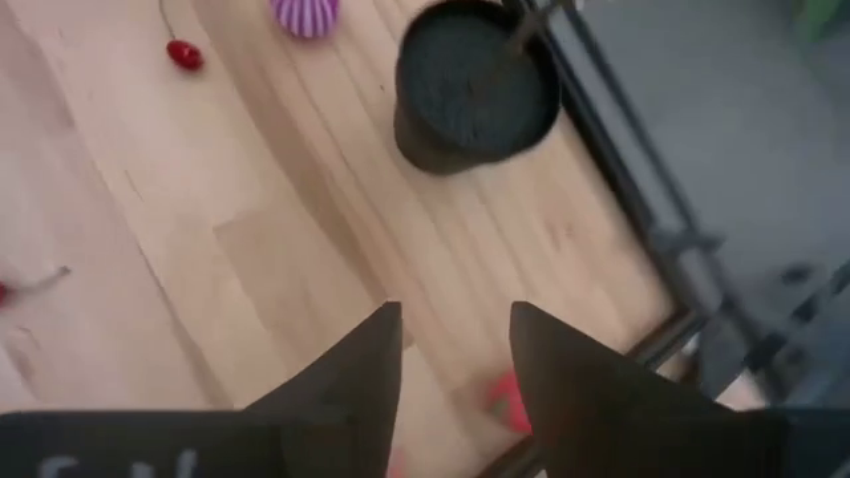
Query: Where would the cherry be in the camera's coordinate system (x forward, y left, z up)? Give x, y, z in inches.
Result: [12.6, 6.9, 5.5]
